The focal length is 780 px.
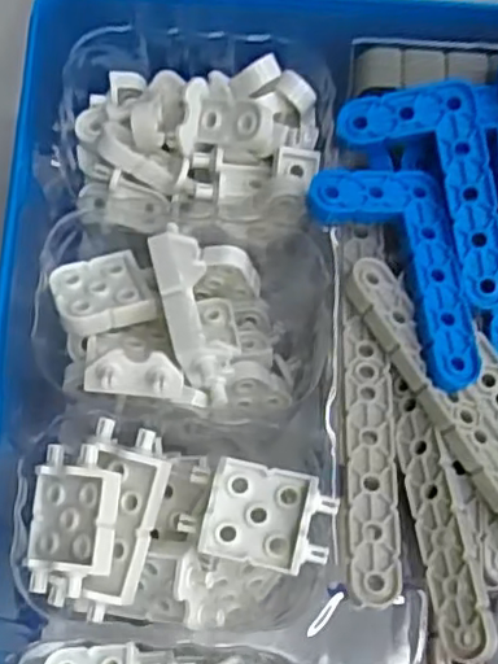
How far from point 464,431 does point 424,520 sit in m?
0.025

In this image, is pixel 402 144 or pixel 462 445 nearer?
pixel 462 445

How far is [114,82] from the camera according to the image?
0.252 m

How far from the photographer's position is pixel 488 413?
207 millimetres

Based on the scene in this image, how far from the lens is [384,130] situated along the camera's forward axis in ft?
0.742

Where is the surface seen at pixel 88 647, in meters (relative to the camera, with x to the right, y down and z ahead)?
(-0.044, 0.086, 0.199)

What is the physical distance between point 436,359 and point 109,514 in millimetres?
92

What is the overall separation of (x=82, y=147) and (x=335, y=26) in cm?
8.1

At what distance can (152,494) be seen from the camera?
19.1 centimetres

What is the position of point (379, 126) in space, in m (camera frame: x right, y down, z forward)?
(0.035, -0.053, 0.226)

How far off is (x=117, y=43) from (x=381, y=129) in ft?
0.270

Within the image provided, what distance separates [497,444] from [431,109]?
0.092m

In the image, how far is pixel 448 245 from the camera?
0.217m

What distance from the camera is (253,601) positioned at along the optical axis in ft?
0.705

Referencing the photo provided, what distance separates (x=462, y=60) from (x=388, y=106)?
34 millimetres

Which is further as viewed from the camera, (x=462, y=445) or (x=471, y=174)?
(x=471, y=174)

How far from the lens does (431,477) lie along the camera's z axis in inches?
7.94

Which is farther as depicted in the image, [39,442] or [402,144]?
[402,144]

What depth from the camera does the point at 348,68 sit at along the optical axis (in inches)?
9.75

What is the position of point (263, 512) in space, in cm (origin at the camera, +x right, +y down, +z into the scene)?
(0.4, 4.6, 19.1)

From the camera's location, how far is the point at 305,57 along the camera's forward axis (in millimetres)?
245
